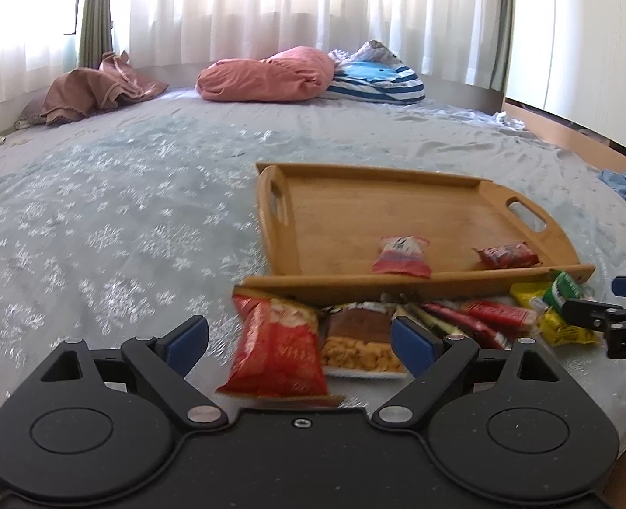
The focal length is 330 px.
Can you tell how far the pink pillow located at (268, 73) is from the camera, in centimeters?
100.6 cm.
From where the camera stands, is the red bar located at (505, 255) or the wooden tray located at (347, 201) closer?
The red bar.
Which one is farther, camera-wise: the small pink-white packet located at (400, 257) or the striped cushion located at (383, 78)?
The striped cushion.
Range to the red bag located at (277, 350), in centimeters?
16.1 cm.
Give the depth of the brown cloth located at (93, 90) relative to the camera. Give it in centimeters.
88.7 cm.
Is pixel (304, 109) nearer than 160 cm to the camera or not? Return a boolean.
True
